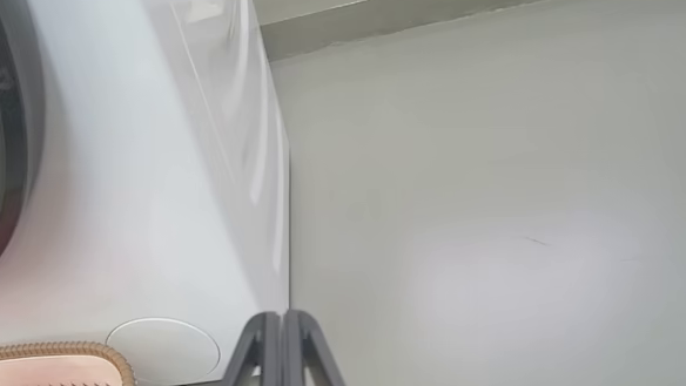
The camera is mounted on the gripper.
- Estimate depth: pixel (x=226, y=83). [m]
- 0.514 m
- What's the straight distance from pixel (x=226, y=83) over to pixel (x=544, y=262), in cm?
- 38.5 cm
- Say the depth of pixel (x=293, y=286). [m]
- 0.681 m
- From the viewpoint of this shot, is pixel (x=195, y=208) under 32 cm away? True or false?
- false
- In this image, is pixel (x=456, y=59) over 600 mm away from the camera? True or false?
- true
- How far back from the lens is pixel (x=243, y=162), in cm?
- 52.8 cm
